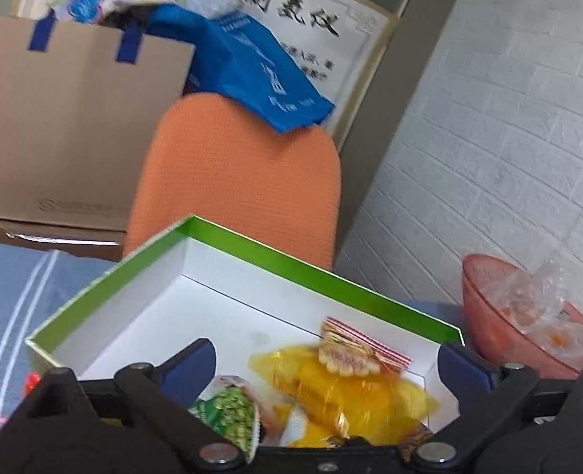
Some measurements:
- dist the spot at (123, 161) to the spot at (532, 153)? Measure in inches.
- About 29.8 inches.
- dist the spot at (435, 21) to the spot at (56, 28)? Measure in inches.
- About 35.7 inches.
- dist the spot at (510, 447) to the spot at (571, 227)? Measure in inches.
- About 23.7 inches.
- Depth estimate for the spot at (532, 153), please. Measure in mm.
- About 572 millimetres.
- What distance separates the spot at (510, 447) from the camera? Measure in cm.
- About 5.2 centimetres.
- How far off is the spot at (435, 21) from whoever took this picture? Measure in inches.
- About 32.8 inches.
